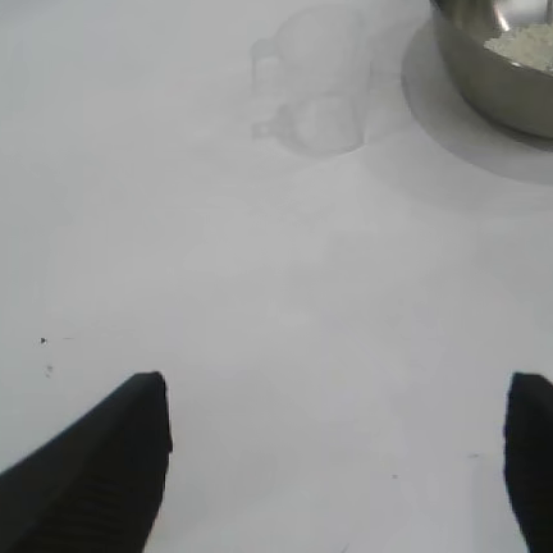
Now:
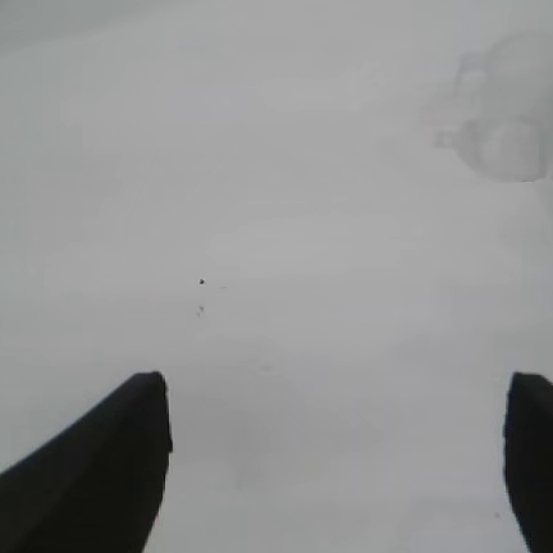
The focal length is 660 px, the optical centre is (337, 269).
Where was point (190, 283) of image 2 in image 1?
[28, 346]
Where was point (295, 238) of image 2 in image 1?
[133, 266]
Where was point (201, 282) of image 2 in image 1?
[42, 341]
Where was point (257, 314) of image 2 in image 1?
[113, 355]
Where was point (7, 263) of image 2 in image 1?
out of view
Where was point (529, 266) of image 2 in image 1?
[370, 233]
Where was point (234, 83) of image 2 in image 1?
[25, 121]
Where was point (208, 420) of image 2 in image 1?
hidden
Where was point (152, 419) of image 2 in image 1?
on the gripper
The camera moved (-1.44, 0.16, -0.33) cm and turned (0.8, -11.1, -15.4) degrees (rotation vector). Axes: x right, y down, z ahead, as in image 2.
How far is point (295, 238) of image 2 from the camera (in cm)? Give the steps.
In image 1: (133, 266)
Lens distortion: small
Without the rotation = (133, 266) rotated by (-0.8, 11.1, 15.4) degrees = (272, 240)
Shift in x = 272 - 295 = -23 px
Pixels from centre = 272 - 337 = -65 px
Depth = (focal length · move right - pixels from centre · move ahead) / shift = (660 · (-1.44) - (-65) · (-0.33)) / (-23) = (-950.4 - 21.45) / (-23) = -971.85 / (-23) = 42.3 cm
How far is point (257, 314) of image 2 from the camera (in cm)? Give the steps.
In image 1: (113, 355)
Lens distortion: small
Without the rotation = (113, 355) rotated by (-0.8, 11.1, 15.4) degrees = (232, 317)
Shift in x = 232 - 257 = -25 px
Pixels from centre = 232 - 337 = -105 px
Depth = (focal length · move right - pixels from centre · move ahead) / shift = (660 · (-1.44) - (-105) · (-0.33)) / (-25) = (-950.4 - 34.65) / (-25) = -985.05 / (-25) = 39.4 cm
